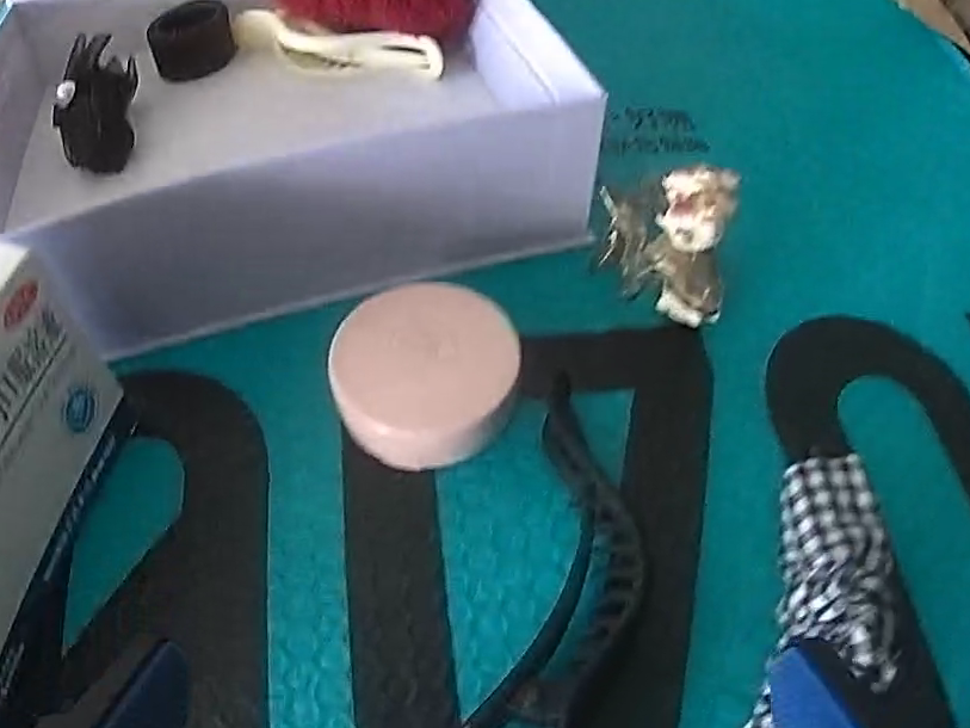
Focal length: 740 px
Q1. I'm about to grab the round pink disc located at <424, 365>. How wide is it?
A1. 4.9 cm

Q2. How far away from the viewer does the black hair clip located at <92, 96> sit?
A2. 25.3 cm

